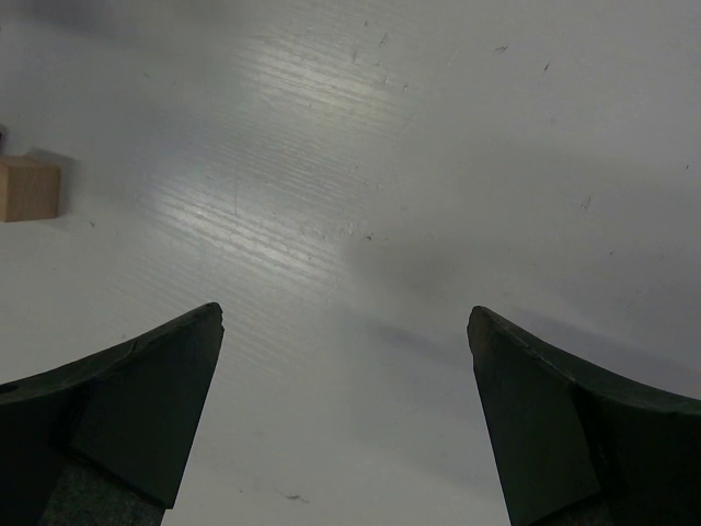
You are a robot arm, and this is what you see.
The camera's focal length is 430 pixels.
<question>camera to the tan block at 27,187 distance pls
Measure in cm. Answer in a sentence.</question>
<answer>The depth of the tan block at 27,187 is 22.9 cm.</answer>
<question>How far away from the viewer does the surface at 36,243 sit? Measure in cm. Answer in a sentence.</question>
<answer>The camera's distance to the surface at 36,243 comes out to 25.7 cm.</answer>
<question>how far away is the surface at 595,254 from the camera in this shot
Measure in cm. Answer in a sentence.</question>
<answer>The picture puts the surface at 595,254 at a depth of 18.3 cm.</answer>
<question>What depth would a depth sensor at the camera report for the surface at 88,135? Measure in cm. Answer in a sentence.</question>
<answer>The distance from the camera to the surface at 88,135 is 23.5 cm.</answer>
